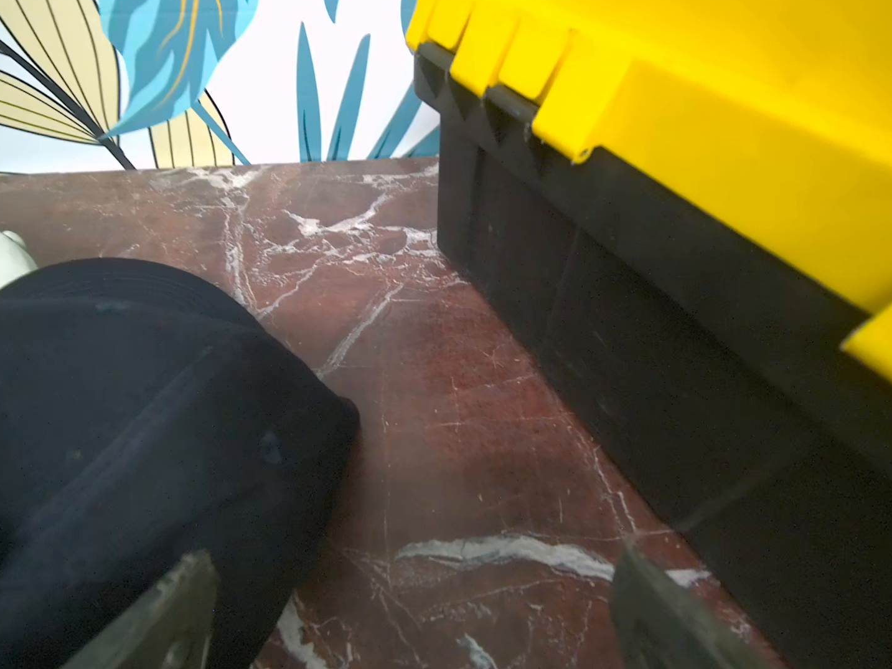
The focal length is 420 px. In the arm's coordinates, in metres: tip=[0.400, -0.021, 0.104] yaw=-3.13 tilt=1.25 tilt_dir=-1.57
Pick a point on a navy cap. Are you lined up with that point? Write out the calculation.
Navy cap: pixel (50, 448)
Spot straight below the gripper: (410, 654)
Error right in the picture ≈ -0.083 m
Error up in the picture ≈ 0.018 m
Picture right, in the arm's axes = (cos(yaw), sin(yaw)) = (cos(-3.13), sin(-3.13)) = (-1.000, -0.012)
Picture up, in the arm's axes = (-sin(yaw), cos(yaw)) = (0.012, -1.000)
Move = error right × picture right + error up × picture up = -0.083 × (-1.000, -0.012) + 0.018 × (0.012, -1.000) = (0.083, -0.017) m
New position = tip + move = (0.400, -0.021) + (0.083, -0.017) = (0.483, -0.038) m
Length of the move = √(0.083² + (-0.017)²) = 0.085 m
Lined up (within 0.02 m)? 0.085 ≥ 0.02, so no
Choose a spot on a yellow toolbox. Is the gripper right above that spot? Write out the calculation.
Yellow toolbox: pixel (730, 156)
Spot straight below the gripper: (410, 654)
Error right in the picture ≈ 0.076 m
Error up in the picture ≈ 0.068 m
Picture right, in the arm's axes = (cos(yaw), sin(yaw)) = (cos(-3.13), sin(-3.13)) = (-1.000, -0.012)
Picture up, in the arm's axes = (-sin(yaw), cos(yaw)) = (0.012, -1.000)
Move = error right × picture right + error up × picture up = 0.076 × (-1.000, -0.012) + 0.068 × (0.012, -1.000) = (-0.075, -0.069) m
New position = tip + move = (0.400, -0.021) + (-0.075, -0.069) = (0.325, -0.090) m
Length of the move = √((-0.075)² + (-0.069)²) = 0.102 m
Lined up (within 0.02 m)? 0.102 ≥ 0.02, so no
